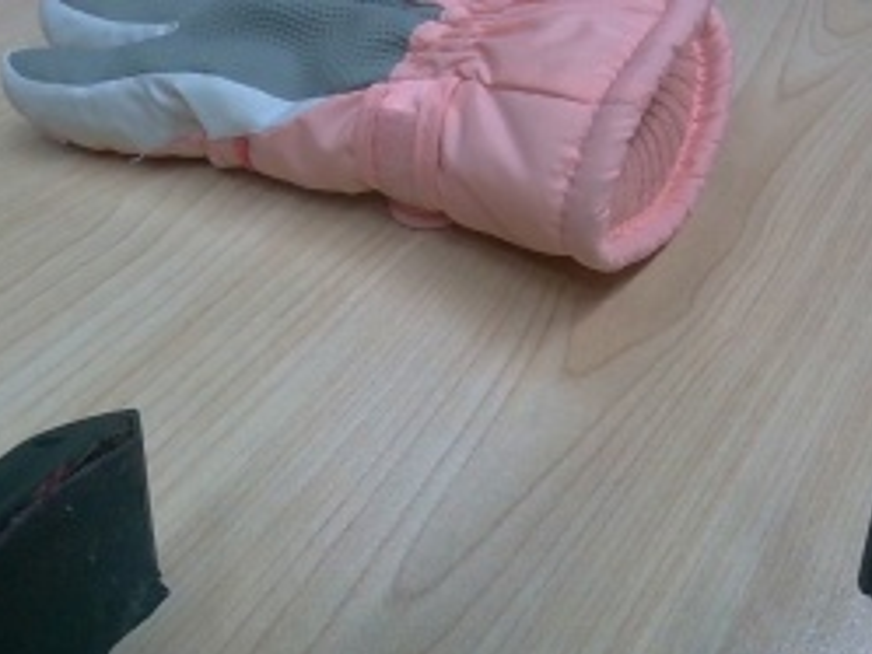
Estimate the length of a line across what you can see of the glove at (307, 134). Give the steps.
Real size ~ 18.3 cm
Endpoints: (47, 134), (719, 134)
Size in pixels = 719 - 47 = 672 px
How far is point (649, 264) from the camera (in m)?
0.177
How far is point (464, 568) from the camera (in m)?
0.130
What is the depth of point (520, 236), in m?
0.167
